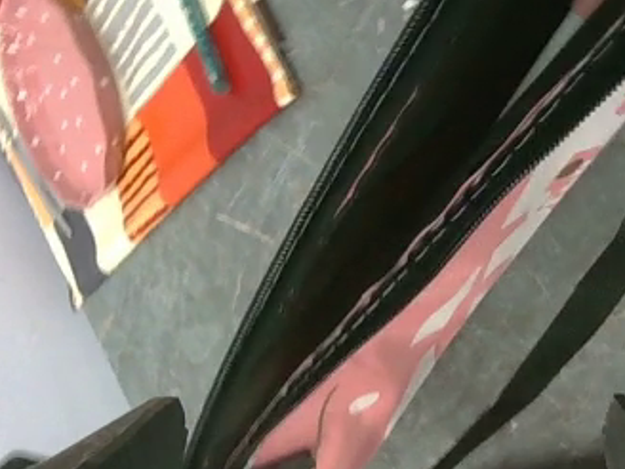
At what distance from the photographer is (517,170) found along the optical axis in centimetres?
18.8

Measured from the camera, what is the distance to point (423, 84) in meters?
0.177

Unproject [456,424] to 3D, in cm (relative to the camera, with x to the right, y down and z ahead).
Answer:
(8.9, 11.7, 44.6)

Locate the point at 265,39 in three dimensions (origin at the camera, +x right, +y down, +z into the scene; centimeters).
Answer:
(-2.7, -11.7, 46.9)

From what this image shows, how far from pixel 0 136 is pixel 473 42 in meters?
0.802

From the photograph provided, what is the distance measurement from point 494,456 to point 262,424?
22.5 centimetres

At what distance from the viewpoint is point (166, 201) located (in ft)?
2.035

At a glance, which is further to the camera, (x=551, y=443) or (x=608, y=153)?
(x=551, y=443)

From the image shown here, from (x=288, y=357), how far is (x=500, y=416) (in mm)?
228

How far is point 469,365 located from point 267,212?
7.41 inches

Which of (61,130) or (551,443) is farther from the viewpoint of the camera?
(61,130)

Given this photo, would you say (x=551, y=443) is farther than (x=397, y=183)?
Yes

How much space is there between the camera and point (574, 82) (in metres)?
0.173

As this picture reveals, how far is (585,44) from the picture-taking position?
0.171m

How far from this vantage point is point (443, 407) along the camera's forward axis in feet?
1.481

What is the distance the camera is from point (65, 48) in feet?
2.190

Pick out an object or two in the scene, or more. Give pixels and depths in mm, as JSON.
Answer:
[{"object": "dotted plate", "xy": [54, 67], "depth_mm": 697}]

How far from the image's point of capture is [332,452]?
329 millimetres
